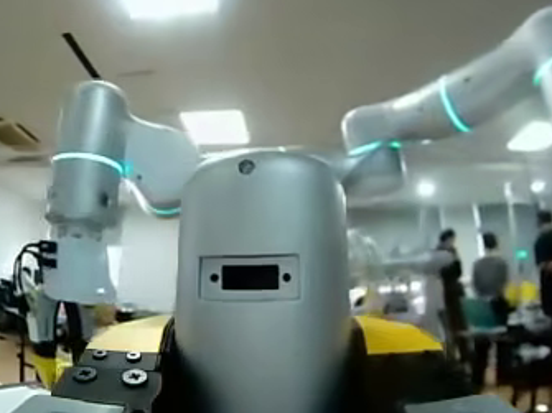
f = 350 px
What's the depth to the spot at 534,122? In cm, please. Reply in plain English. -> Measured from the camera, the spot at 534,122 is 304.9cm away.
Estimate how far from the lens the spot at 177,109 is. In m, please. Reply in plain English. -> The estimated depth of the spot at 177,109 from the camera is 3.056m.
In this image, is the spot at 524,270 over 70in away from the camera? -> yes
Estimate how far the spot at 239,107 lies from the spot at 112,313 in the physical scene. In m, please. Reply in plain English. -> Measured in 3D, the distance from the spot at 112,313 to the spot at 239,107 is 2.065m.
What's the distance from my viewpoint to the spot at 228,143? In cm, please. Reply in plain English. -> From where the picture was taken, the spot at 228,143 is about 369.0cm away.
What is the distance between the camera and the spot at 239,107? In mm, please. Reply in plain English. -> From where the picture was taken, the spot at 239,107 is about 3065mm away.
